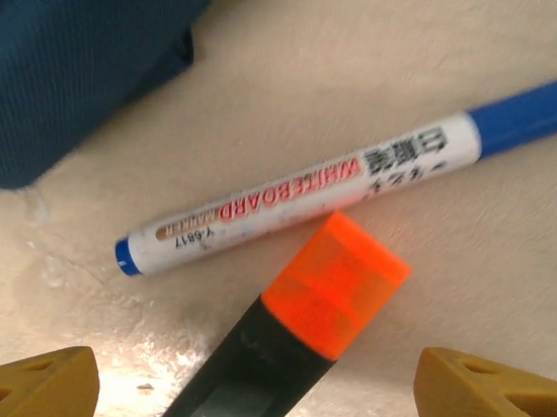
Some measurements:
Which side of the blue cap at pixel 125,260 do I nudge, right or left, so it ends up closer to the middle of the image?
left
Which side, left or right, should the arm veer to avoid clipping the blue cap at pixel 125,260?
right
